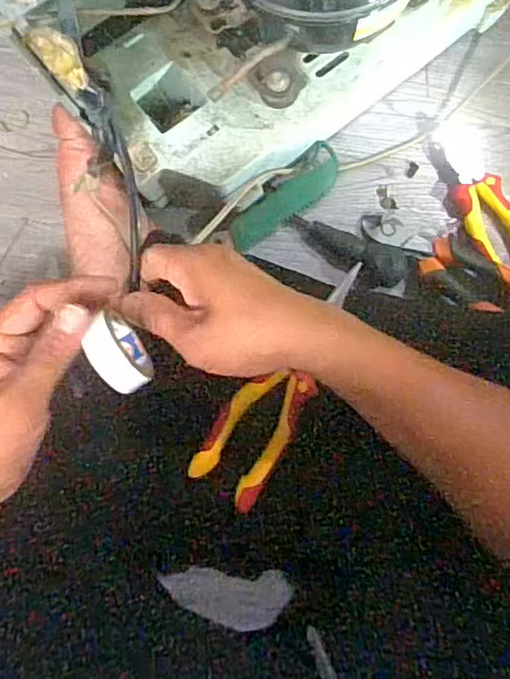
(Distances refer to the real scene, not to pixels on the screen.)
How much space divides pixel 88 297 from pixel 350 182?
30.1cm

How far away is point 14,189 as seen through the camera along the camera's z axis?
1.926 ft

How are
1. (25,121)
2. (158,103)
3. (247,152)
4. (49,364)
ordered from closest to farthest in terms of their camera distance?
(49,364)
(247,152)
(158,103)
(25,121)

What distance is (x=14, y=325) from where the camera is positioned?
0.361 m

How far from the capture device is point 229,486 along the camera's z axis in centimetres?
48.6

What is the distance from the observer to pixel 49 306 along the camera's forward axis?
365 millimetres

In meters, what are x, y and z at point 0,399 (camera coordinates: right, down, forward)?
(-0.134, 0.027, 0.347)

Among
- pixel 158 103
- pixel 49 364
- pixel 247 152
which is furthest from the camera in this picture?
pixel 158 103

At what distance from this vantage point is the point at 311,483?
0.473 meters

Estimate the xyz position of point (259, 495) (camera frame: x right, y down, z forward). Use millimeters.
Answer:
(5, 106, 482)

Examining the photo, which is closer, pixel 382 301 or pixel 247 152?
pixel 247 152

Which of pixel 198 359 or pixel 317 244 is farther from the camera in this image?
pixel 317 244

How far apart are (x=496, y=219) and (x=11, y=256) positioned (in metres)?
0.464

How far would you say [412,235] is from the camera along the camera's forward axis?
552 millimetres

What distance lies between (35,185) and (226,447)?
0.317 metres

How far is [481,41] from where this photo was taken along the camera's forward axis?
0.564 metres

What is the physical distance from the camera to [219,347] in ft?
1.176

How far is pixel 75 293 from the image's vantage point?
14.42 inches

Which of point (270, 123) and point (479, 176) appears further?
point (479, 176)

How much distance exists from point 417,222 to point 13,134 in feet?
1.333

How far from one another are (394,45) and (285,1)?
0.176 metres

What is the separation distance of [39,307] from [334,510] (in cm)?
24.9

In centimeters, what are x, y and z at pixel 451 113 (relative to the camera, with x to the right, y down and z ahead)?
(19.7, -22.6, 56.0)
